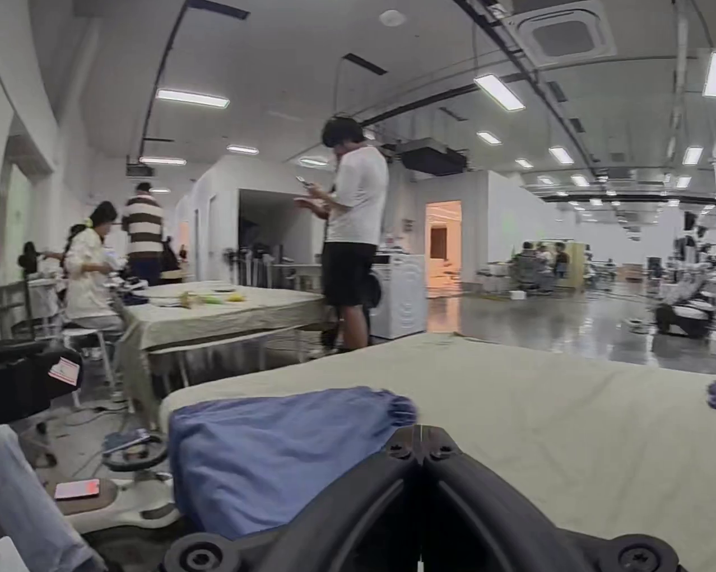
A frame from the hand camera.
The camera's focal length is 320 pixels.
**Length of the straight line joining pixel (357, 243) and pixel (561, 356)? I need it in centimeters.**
My estimate is 122.4 cm.

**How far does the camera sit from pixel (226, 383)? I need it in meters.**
Roughly 0.846 m.

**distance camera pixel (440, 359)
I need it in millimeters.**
Pixel (440, 359) sits about 1065 mm away.

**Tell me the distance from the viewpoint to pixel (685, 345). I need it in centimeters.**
It's roughly 211.9 cm from the lens.

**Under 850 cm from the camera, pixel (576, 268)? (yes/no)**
Yes

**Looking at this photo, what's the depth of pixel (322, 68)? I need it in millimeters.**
6308 mm or so.

